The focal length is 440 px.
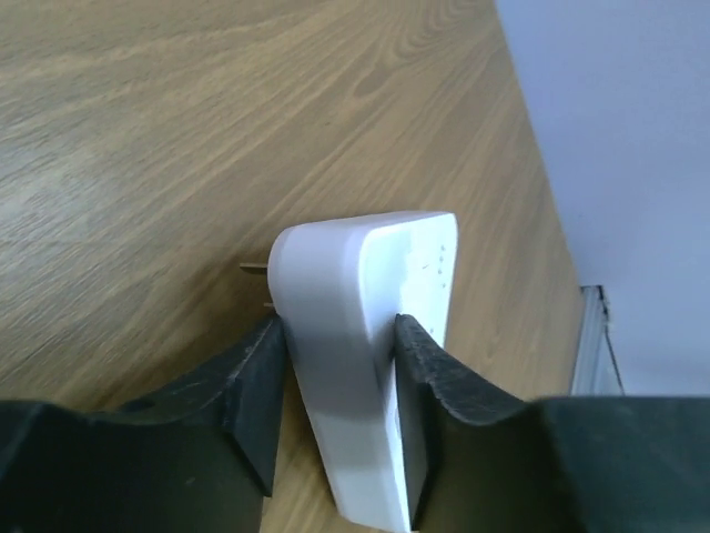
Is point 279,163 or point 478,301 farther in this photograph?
point 478,301

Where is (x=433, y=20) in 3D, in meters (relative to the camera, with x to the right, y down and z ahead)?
(0.053, -0.178, 0.304)

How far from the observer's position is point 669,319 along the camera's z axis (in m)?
0.60

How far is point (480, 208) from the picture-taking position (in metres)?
0.34

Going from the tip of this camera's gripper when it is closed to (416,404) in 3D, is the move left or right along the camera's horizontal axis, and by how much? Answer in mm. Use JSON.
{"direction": "right", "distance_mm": 18}

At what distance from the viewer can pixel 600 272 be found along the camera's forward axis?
0.60 metres

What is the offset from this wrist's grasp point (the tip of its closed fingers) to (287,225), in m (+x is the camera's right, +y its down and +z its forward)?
(-0.024, -0.036, 0.032)

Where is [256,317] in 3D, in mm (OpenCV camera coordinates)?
(-39, 17, 166)

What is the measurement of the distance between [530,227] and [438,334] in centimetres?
27.6

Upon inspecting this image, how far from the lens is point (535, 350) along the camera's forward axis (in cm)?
41.3

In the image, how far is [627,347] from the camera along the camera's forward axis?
66.1cm

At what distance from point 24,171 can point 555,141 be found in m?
0.53

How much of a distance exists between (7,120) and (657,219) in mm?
608

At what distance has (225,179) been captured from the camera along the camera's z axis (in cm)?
16.0

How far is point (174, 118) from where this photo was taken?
5.74 inches

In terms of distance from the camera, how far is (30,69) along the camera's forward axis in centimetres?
11.5

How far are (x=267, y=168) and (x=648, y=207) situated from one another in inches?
20.11

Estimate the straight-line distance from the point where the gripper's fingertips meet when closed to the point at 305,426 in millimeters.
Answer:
59

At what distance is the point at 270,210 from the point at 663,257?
0.56 m

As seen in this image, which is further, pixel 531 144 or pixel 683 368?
pixel 683 368

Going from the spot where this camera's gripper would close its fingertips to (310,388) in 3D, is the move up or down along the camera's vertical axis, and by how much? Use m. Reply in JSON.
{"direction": "down", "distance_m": 0.022}

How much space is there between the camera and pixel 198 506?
6.7 cm

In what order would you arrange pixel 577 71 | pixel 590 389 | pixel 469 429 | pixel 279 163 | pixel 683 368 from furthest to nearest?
pixel 683 368 → pixel 590 389 → pixel 577 71 → pixel 279 163 → pixel 469 429

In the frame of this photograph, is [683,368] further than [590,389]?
Yes

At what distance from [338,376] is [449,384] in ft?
0.19

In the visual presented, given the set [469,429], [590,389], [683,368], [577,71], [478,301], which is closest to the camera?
[469,429]

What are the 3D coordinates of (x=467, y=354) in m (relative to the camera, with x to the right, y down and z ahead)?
(0.076, 0.057, 0.301)
